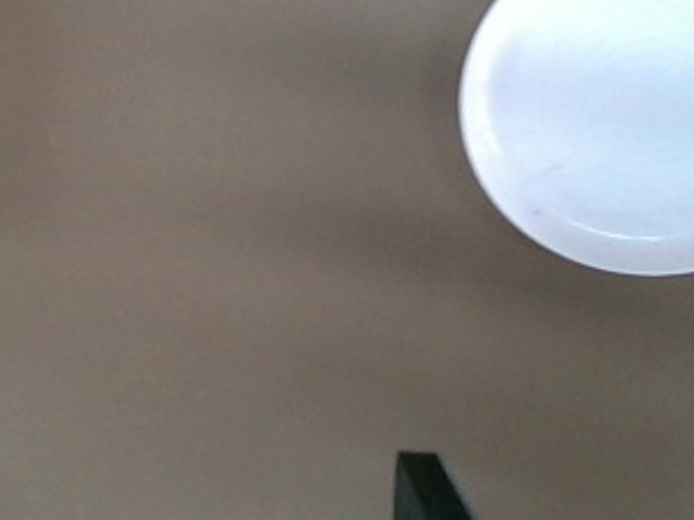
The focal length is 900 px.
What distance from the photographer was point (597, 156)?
505 mm

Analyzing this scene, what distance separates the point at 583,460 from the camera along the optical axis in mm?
575

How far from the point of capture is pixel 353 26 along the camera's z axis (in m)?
0.51

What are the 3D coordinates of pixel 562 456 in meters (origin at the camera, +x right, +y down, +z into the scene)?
(0.125, 0.114, 0.577)

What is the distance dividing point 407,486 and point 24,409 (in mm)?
571

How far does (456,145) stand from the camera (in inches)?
20.60

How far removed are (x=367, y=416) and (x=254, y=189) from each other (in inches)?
6.41

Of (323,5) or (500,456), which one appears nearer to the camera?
(323,5)

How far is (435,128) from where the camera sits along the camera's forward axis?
522mm

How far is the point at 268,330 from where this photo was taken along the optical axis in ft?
1.94

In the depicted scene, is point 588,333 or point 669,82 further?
point 588,333

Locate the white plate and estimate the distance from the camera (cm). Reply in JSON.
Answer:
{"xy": [664, 94], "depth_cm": 48.8}

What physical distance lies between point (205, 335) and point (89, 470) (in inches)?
6.11

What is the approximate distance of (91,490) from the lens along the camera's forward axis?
671mm

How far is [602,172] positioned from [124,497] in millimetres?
405

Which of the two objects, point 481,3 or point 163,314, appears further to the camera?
point 163,314

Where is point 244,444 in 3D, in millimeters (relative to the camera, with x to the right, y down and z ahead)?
(-71, 124, 626)

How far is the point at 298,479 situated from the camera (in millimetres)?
625
